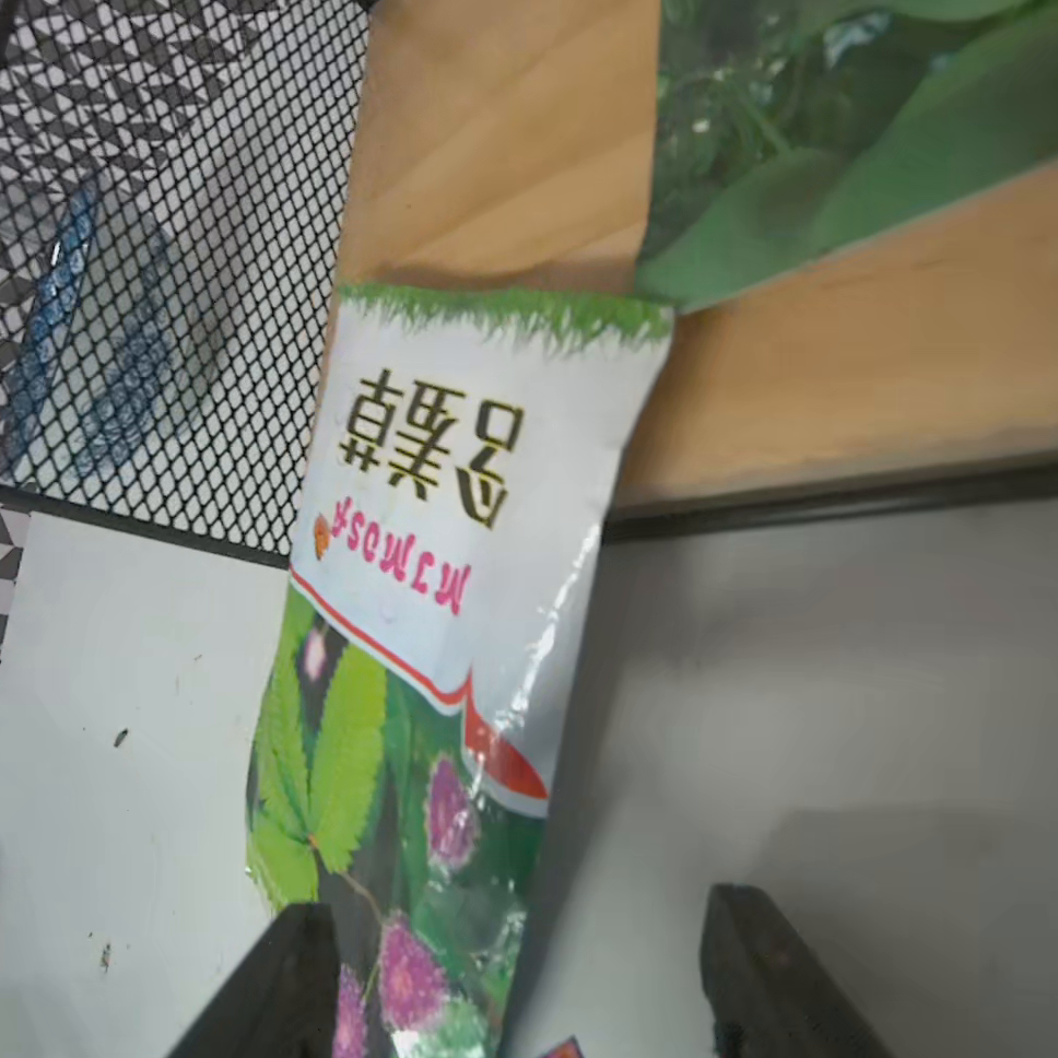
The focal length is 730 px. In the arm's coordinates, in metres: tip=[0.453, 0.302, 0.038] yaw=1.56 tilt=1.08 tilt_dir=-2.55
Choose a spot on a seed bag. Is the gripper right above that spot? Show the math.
Seed bag: pixel (481, 388)
Going straight down, the gripper lands at: (597, 899)
Gap right in the picture ≈ -0.003 m
Gap up in the picture ≈ 0.073 m
Picture right, in the arm's axes = (cos(yaw), sin(yaw)) = (cos(1.56), sin(1.56)) = (0.011, 1.000)
Picture up, in the arm's axes = (-sin(yaw), cos(yaw)) = (-1.000, 0.011)
Move = gap right × picture right + gap up × picture up = -0.003 × (0.011, 1.000) + 0.073 × (-1.000, 0.011) = (-0.073, -0.002) m
Target = tip + move = (0.453, 0.302) + (-0.073, -0.002) = (0.380, 0.300) m
Length of the move = √((-0.073)² + (-0.002)²) = 0.073 m
Lined up (within 0.02 m)? 0.073 ≥ 0.02, so no
